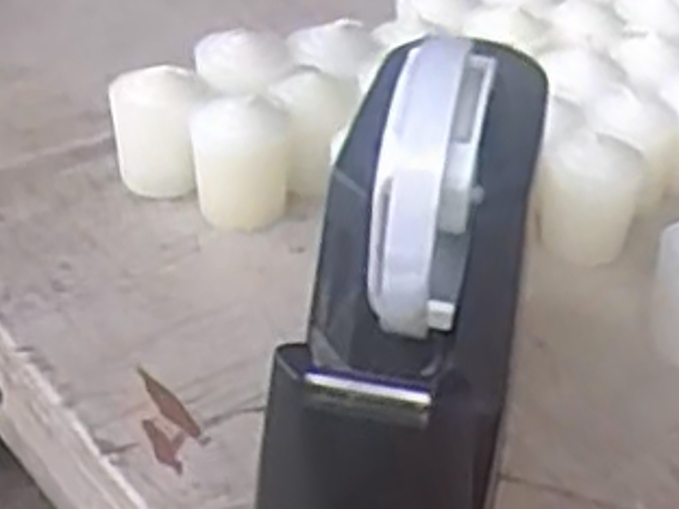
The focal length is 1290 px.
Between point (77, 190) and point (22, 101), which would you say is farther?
point (22, 101)

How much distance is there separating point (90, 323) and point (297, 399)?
20.0cm

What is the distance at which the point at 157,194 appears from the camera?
22.17 inches

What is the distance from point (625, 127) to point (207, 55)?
0.18 meters

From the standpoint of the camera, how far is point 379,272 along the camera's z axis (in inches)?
13.39

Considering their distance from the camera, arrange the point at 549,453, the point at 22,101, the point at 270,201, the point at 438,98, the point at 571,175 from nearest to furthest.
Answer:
the point at 438,98
the point at 549,453
the point at 571,175
the point at 270,201
the point at 22,101

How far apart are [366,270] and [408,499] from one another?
81 mm

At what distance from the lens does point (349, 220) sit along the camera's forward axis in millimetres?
356

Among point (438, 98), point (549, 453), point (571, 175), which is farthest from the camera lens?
point (571, 175)

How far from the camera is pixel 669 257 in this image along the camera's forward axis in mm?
445

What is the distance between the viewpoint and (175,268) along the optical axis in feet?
1.62

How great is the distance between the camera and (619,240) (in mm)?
503

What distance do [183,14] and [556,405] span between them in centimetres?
39.0

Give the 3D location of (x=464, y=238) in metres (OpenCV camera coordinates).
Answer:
(0.036, -0.005, 0.365)

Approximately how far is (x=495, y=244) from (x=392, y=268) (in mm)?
34

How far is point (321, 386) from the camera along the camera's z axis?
0.932 feet

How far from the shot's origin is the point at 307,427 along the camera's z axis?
0.936ft

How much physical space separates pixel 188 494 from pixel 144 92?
0.20 meters

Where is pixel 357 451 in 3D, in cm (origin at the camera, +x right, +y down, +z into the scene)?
(0.4, 4.4, 28.4)

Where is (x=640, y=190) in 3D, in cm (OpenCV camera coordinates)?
(12.0, -2.6, 50.5)

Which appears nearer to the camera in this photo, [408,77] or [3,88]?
[408,77]

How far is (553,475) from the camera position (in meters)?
0.41

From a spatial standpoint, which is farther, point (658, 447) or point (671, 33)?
point (671, 33)
